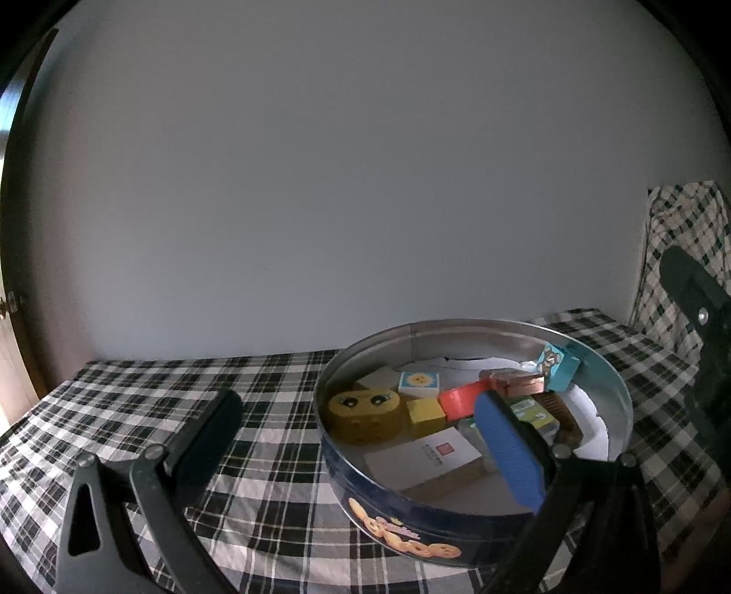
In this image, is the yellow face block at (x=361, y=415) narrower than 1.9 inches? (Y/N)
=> N
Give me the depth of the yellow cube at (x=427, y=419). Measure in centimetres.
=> Around 21.4 centimetres.
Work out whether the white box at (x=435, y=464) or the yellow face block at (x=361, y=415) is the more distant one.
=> The yellow face block.
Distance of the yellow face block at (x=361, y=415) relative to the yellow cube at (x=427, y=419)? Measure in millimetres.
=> That's roughly 55 millimetres.
